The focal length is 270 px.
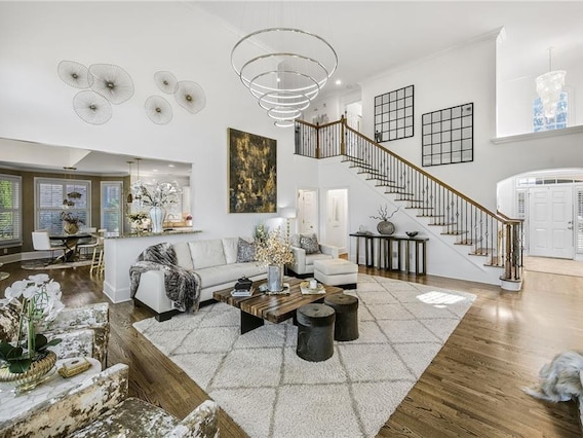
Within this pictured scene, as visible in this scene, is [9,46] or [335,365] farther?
[9,46]

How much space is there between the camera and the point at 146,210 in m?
4.69

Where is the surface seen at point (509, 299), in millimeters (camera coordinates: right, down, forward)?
(3454, 1275, 4275)

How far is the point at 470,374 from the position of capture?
2371 millimetres

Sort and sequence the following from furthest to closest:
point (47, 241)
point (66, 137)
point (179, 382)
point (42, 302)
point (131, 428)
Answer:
point (47, 241) > point (66, 137) > point (179, 382) > point (42, 302) > point (131, 428)

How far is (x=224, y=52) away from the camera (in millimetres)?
5696

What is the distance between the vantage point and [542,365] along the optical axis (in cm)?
249

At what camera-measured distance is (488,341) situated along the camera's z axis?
2951 millimetres

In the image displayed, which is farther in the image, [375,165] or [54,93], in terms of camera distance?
[375,165]

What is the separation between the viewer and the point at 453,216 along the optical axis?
253 inches

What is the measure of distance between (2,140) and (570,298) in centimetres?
845

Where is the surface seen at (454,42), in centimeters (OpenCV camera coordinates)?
(386, -418, 641)

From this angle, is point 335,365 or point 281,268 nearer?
point 335,365

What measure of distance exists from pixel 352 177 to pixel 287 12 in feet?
13.0

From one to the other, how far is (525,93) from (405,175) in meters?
4.18

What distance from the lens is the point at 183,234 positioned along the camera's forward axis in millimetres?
5016

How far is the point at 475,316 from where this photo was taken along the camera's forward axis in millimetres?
3648

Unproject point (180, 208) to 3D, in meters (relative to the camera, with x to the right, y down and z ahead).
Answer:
(-2.09, -0.20, 5.11)

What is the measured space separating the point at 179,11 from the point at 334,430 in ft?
21.3

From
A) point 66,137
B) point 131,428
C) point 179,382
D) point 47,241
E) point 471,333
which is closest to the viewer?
point 131,428

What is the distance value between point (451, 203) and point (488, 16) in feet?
12.6

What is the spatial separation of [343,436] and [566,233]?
9.09 metres

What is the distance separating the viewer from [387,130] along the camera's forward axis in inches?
317
